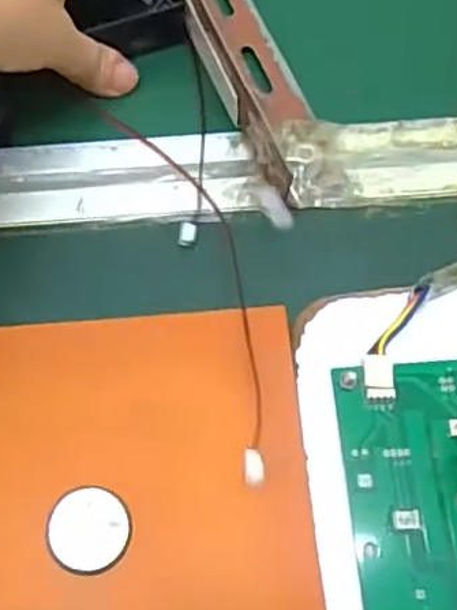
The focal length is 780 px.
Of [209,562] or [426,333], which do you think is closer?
[209,562]

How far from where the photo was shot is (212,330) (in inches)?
12.14

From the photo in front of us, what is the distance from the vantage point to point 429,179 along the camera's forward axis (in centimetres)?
36.2

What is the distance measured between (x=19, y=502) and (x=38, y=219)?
13.2 centimetres

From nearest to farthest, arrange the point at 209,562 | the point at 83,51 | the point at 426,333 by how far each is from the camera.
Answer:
the point at 209,562 → the point at 426,333 → the point at 83,51

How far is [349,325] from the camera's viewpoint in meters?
0.316

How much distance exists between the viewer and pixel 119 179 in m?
0.362

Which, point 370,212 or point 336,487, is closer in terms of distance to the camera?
point 336,487

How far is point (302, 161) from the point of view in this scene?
356 mm

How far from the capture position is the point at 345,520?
0.290 metres

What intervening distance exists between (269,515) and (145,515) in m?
0.045

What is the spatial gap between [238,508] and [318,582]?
0.037 metres

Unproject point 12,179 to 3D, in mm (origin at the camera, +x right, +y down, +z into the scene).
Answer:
(-101, -59, 358)

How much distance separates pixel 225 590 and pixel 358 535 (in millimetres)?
52

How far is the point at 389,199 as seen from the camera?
361mm

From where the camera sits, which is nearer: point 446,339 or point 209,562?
point 209,562

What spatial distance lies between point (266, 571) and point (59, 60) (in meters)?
0.231

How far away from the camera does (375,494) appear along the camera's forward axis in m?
0.292

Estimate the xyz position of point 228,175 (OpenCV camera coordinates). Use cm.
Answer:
(0.0, -6.1, 36.5)

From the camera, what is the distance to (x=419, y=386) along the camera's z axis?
304 mm

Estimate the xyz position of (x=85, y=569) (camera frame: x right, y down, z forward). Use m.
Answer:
(-0.050, 0.092, 0.275)

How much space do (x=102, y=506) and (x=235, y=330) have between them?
0.083 meters

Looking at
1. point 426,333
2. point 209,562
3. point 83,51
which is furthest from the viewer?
point 83,51
